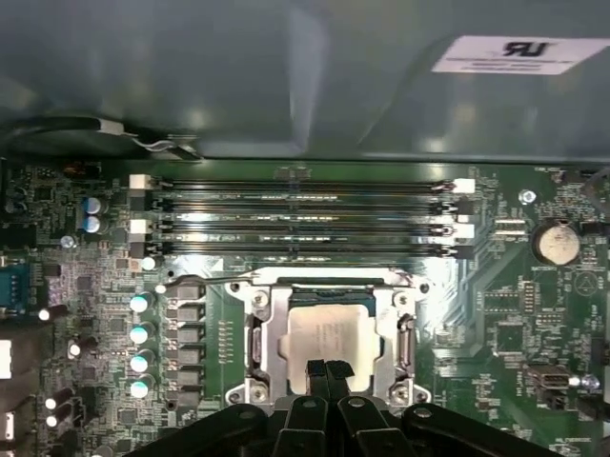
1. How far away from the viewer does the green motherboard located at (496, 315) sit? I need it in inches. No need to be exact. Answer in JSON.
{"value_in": 8}
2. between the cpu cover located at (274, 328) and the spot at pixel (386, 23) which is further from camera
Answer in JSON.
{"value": "cpu cover located at (274, 328)"}
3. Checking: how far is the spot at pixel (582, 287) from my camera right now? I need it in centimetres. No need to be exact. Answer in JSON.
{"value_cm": 19}
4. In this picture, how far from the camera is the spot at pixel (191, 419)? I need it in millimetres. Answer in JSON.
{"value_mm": 188}
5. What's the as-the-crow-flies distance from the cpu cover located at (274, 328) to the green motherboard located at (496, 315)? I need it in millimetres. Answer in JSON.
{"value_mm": 112}
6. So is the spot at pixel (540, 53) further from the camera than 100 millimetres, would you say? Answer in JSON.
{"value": false}
